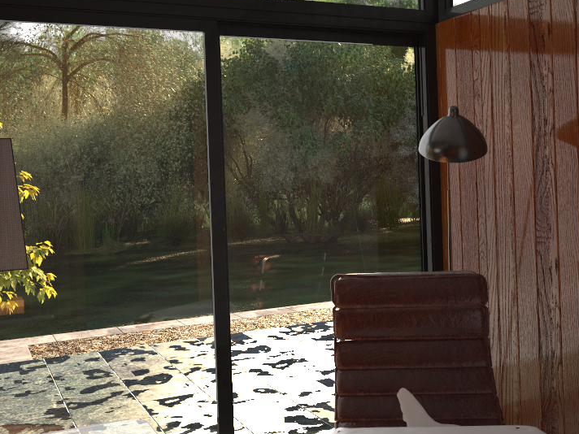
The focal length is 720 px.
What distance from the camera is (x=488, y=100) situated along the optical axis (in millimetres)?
3047

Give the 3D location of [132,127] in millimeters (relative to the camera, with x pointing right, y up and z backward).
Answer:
(-613, 351, -2817)

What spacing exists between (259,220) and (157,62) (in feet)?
2.57

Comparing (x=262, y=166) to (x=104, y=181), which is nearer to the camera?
(x=104, y=181)

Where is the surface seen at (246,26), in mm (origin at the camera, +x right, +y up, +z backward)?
(-181, 809, -3035)

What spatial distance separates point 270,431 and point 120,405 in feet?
2.22

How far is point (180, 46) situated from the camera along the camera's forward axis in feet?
9.46

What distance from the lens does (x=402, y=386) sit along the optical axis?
2.60 meters

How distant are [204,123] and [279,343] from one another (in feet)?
3.28

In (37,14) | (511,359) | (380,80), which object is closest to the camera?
(37,14)

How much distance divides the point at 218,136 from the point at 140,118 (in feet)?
1.06

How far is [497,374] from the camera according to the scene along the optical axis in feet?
10.2

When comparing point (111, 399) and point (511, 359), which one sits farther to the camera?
point (511, 359)

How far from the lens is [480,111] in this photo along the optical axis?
3100mm

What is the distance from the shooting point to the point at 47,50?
2682mm

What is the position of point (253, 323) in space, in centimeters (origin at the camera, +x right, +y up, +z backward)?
(-15, -45, -310)

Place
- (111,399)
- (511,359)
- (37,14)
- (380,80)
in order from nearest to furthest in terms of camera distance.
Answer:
1. (37,14)
2. (111,399)
3. (511,359)
4. (380,80)

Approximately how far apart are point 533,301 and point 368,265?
2.52 ft

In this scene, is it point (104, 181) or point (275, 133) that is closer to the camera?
point (104, 181)

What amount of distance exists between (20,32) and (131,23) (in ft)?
1.33

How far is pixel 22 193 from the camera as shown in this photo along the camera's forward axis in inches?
105

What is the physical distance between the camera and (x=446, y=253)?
11.1 feet

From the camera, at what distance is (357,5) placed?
319cm
